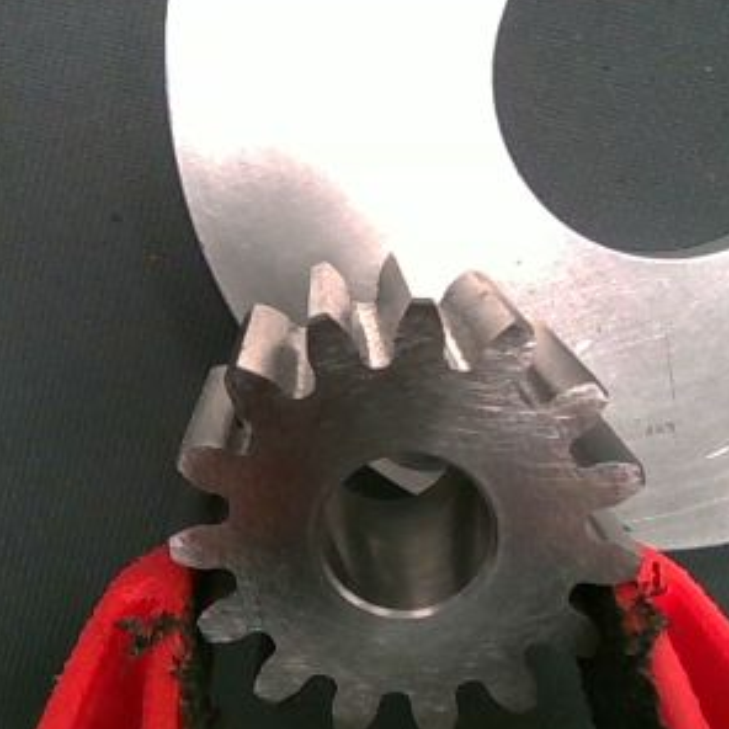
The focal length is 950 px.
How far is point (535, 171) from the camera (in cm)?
13.4
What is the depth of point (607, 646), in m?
0.081
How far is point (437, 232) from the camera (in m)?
0.130
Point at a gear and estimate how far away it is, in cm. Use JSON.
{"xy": [412, 528], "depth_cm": 9.3}
